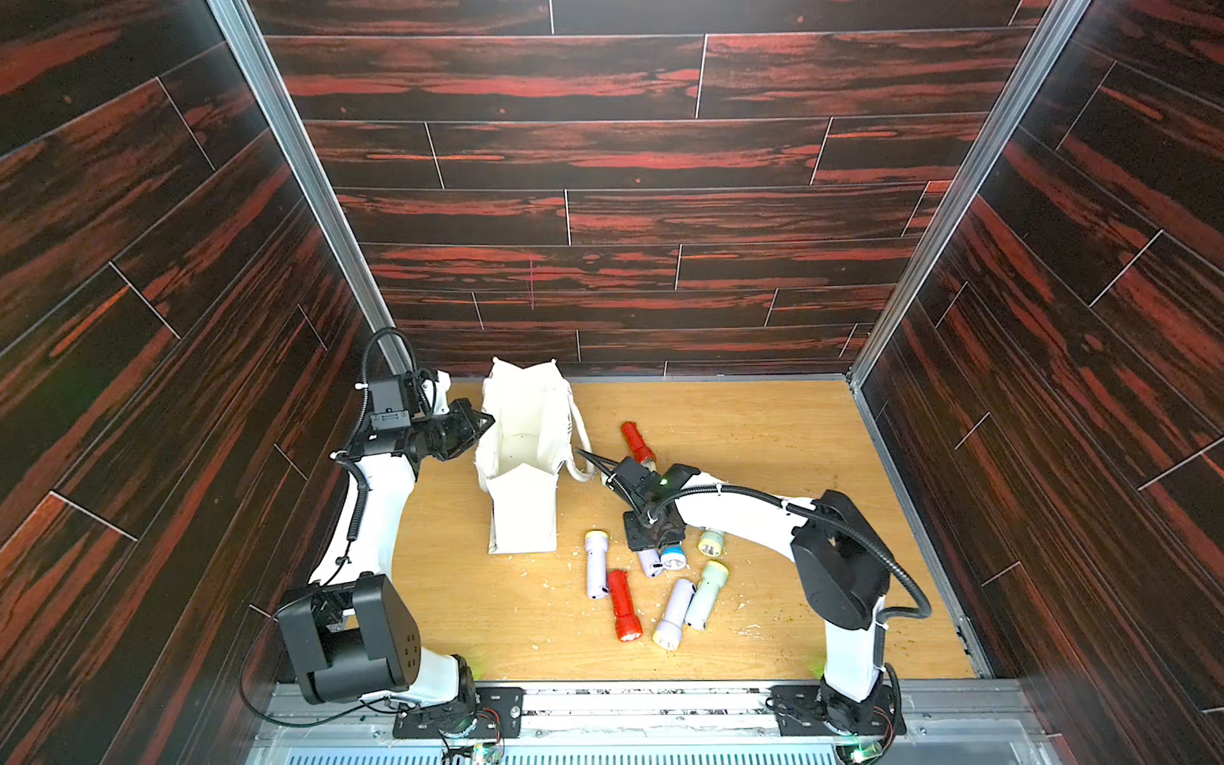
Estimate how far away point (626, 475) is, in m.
0.731
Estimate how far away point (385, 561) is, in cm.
47.8
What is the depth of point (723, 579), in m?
0.862
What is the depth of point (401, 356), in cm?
115.7
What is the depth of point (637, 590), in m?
0.873
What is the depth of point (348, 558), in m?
0.452
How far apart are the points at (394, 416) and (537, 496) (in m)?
0.245
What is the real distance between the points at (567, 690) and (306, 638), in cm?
48.8
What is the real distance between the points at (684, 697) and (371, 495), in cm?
59.9
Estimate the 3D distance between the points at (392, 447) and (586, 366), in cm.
72.5
